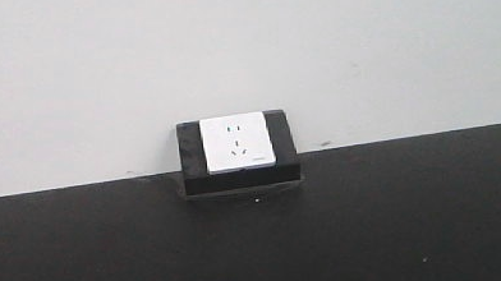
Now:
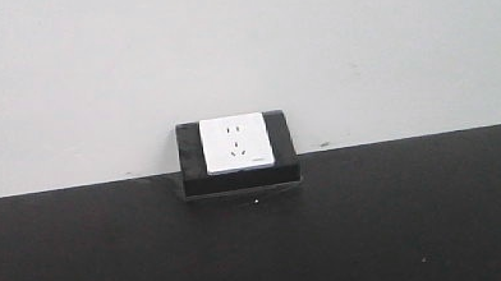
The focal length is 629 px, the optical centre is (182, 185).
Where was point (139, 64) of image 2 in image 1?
[140, 63]
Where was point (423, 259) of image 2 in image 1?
[424, 259]
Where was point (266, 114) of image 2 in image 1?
[267, 113]
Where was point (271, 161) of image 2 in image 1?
[272, 160]
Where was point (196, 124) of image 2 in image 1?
[196, 123]
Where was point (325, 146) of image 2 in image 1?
[326, 145]
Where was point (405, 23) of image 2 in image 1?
[407, 22]
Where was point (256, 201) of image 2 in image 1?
[256, 200]
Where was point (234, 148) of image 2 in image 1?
[235, 147]
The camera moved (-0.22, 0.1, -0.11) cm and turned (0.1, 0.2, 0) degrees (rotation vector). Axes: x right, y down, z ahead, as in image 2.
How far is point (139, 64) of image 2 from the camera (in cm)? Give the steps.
Same point in image 1: (140, 63)
Lens distortion: small
Without the rotation = (140, 63) rotated by (-0.1, -0.2, 0) degrees = (138, 64)
Parallax in x = 138 - 139 = -1 px, too small to triangulate
Depth by eye ~ 79.6 cm
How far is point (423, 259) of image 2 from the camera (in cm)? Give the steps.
Same point in image 1: (424, 259)
Lens distortion: small
Without the rotation = (424, 259) rotated by (-0.1, -0.2, 0) degrees = (422, 260)
Parallax in x = 422 - 423 = -1 px, too small to triangulate
Depth by eye ~ 58.1 cm
